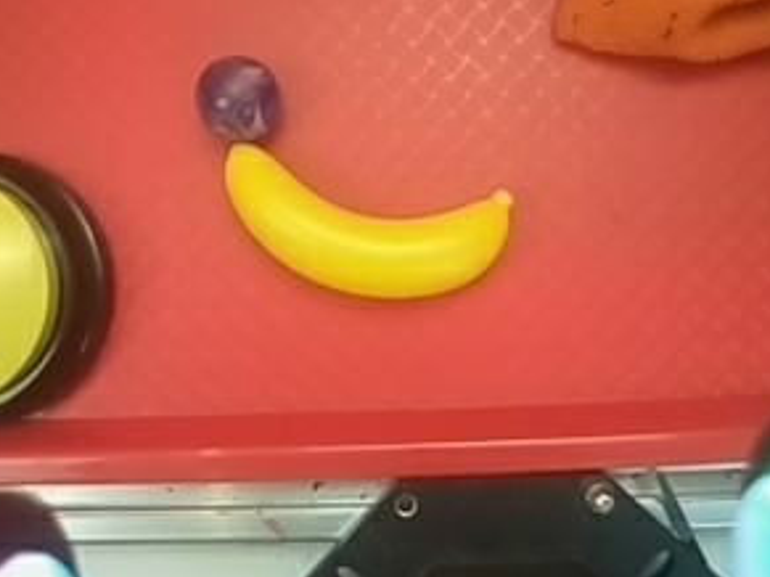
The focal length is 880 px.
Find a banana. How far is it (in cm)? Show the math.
Location: (379, 258)
Edge pixels: (233, 206), (499, 256)
Size in the image = √((499 - 233)² + (256 - 206)²) = 271 px
Actual size ≈ 8.0 cm
Distance = focal length × actual size / size in the image = 880 × 8.0 / 271 = 26.0 cm
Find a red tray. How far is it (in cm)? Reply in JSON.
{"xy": [668, 303], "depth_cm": 27.8}
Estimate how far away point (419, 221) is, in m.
0.26
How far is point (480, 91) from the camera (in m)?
0.28
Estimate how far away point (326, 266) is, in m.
0.26
